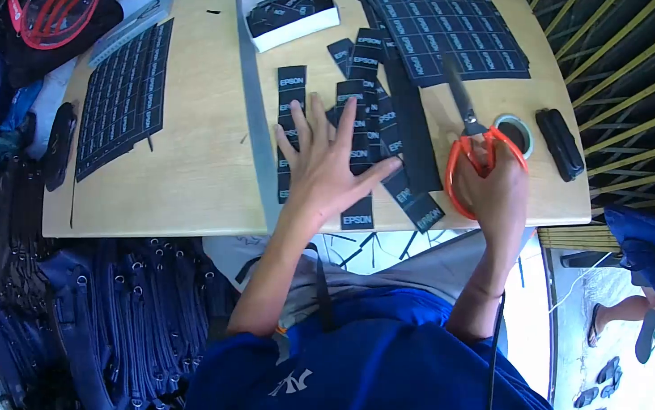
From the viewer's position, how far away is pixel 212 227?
346mm

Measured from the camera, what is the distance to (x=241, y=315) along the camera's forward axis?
0.318 m

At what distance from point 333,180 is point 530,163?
269 millimetres

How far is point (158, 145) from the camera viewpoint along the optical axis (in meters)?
0.379

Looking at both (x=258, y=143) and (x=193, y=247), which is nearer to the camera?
(x=258, y=143)

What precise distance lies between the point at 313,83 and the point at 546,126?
342 mm

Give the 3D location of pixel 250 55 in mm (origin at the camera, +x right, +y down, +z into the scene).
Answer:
(-121, -235, 374)

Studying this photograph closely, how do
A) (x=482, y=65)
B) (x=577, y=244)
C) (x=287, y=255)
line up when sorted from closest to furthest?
(x=287, y=255), (x=482, y=65), (x=577, y=244)

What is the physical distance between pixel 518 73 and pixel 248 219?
45.3cm

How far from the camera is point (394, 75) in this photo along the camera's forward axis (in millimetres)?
339

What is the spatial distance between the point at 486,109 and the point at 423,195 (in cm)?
16.2

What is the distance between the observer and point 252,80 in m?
0.369

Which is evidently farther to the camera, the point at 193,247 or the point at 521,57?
the point at 193,247

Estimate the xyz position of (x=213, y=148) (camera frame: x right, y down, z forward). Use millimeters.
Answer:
(-161, -82, 361)

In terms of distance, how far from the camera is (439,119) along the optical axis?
1.060 feet

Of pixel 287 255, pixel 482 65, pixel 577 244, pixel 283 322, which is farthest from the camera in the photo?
pixel 577 244

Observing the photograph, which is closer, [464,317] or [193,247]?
[464,317]

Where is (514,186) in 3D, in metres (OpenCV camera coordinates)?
(0.190, -0.022, 0.234)

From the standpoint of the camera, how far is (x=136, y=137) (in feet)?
1.267

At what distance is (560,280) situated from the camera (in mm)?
893

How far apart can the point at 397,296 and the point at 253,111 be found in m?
0.420

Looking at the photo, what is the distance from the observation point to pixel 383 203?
32.3 cm

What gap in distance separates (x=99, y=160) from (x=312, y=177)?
45.4 cm
